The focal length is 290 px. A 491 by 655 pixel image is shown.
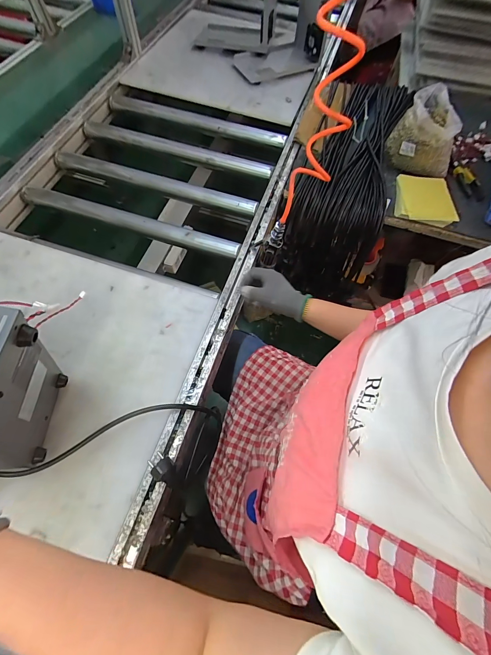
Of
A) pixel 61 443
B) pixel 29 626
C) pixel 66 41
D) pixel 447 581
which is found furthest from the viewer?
pixel 66 41

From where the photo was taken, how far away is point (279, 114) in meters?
0.926

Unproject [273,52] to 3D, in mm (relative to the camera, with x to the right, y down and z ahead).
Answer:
(100, -984, 1035)

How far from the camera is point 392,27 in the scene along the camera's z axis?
1544mm

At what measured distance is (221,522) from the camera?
602 mm

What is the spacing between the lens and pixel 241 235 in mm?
1159

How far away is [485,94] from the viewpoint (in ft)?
3.062

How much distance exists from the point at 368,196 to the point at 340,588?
2.685 feet

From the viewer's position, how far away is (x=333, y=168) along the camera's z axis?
886mm

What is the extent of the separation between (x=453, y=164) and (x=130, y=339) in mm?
994

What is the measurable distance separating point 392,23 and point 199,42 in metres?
1.226

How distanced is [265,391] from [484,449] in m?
0.502

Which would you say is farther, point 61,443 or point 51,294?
point 51,294

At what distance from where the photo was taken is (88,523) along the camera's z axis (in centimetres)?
43.9

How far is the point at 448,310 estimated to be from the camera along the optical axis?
24.6cm

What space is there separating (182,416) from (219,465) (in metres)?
0.216

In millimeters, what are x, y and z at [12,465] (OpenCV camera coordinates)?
(-349, 207, 434)

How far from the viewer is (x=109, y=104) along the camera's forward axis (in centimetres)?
93.3

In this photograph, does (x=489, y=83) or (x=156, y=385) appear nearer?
(x=156, y=385)

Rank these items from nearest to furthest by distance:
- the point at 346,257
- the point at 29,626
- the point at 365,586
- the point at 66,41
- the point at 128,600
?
1. the point at 365,586
2. the point at 29,626
3. the point at 128,600
4. the point at 346,257
5. the point at 66,41

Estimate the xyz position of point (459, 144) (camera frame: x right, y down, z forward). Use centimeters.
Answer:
(65.0, -55.5, 88.1)

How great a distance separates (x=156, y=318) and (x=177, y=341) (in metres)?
0.067
